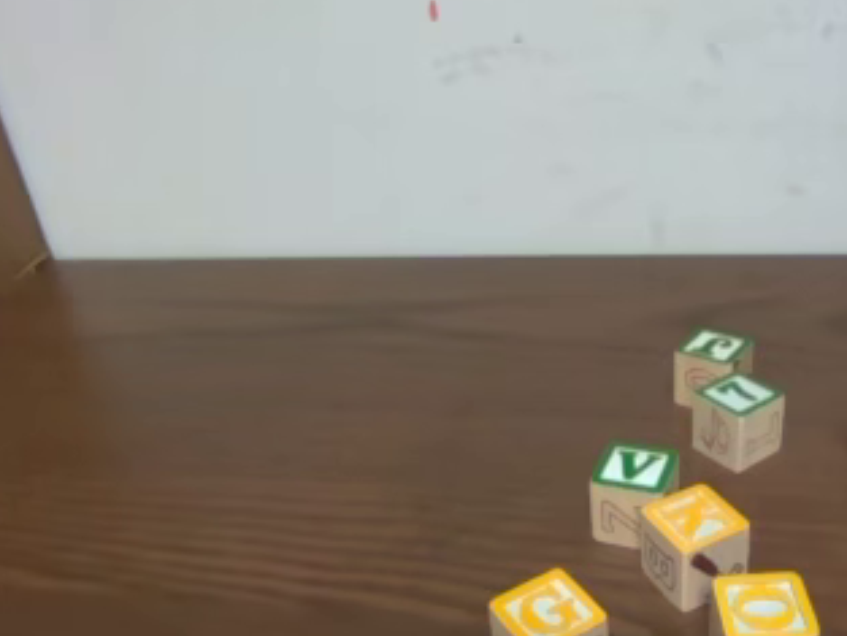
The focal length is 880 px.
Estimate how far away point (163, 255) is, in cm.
69.3
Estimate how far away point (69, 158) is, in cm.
66.2
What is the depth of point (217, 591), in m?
0.356
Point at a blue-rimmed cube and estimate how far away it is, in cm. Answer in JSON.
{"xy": [713, 355], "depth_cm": 42.4}
